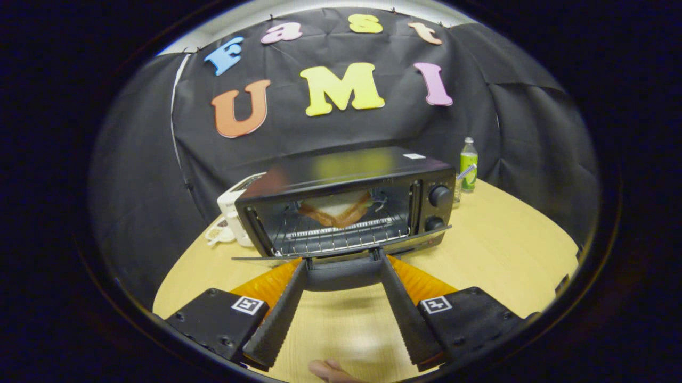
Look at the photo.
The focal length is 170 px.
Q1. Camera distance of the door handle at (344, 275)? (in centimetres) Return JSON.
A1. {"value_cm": 13.9}

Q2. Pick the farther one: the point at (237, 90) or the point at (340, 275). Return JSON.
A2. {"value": "point at (237, 90)"}

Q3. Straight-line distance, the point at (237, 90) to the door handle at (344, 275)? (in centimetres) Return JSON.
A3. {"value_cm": 97.0}

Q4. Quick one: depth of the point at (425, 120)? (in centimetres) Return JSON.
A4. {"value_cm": 66.0}

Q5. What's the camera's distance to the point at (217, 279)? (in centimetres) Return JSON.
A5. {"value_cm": 25.4}

